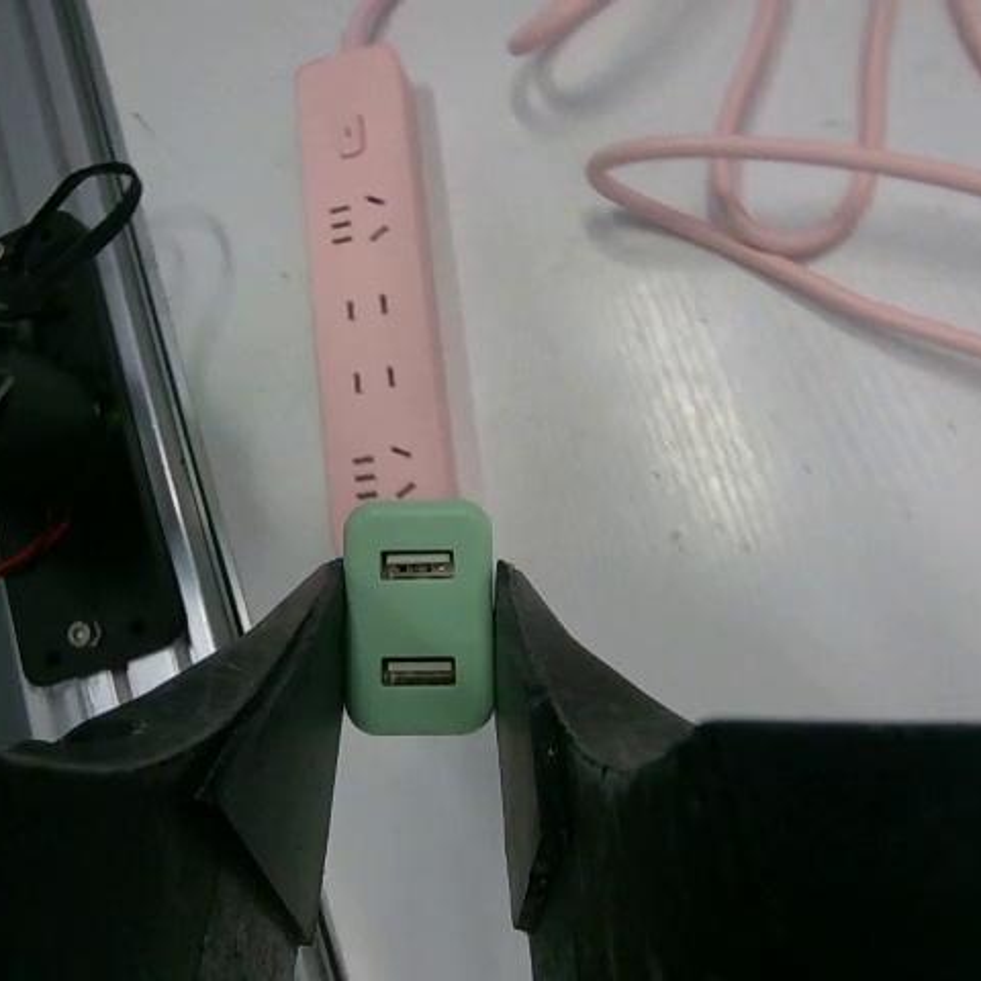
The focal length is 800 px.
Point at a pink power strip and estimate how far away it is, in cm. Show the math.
Position in the image: (366, 223)
Edge pixels: (312, 301), (435, 289)
Apparent size = √((435 − 312)² + (301 − 289)²) = 124 px
Actual size ≈ 4.6 cm
Distance = focal length × actual size ÷ apparent size = 800 × 4.6 ÷ 124 = 29.7 cm
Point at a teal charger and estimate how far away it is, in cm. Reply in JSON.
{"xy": [417, 561], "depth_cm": 13.9}
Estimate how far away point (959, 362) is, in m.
0.272
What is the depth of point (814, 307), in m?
0.286
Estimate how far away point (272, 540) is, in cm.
31.9
